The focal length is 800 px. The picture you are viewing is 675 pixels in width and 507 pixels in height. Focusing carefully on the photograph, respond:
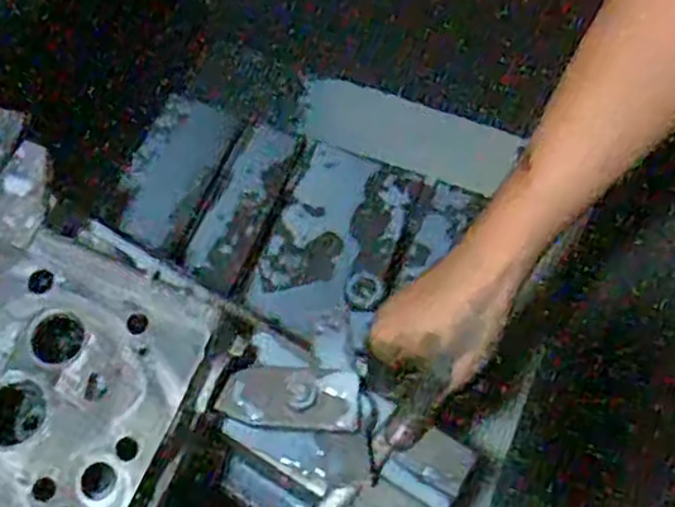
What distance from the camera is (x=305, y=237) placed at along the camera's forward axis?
3.345 feet

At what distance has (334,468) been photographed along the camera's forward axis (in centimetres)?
48.3

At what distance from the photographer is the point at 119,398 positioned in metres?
0.440

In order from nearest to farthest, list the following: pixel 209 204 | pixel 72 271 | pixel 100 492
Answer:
pixel 100 492 → pixel 72 271 → pixel 209 204

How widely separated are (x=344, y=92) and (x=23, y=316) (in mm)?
627

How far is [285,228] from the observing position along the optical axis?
1015 millimetres

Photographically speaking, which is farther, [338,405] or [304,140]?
[304,140]

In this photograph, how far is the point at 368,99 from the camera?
1005 mm

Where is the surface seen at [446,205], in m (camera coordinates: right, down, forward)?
(0.138, -0.062, 1.032)

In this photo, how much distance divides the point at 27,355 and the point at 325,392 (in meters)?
0.179

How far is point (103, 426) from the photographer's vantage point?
1.419ft

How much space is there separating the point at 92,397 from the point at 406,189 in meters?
0.677

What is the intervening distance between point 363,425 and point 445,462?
65 millimetres

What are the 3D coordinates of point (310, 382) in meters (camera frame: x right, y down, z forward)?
(-0.018, 0.080, 0.499)

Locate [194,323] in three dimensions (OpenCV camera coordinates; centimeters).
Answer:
(-8.4, 4.0, 46.0)

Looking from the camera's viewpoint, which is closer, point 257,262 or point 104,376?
point 104,376

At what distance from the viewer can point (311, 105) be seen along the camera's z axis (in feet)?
3.354

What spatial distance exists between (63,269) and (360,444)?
209mm

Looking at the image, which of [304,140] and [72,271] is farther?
[304,140]

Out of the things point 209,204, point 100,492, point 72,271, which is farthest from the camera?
point 209,204

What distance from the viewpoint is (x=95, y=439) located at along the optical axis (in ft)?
1.406

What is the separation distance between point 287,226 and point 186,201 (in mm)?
134

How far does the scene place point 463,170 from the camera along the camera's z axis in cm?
104.2
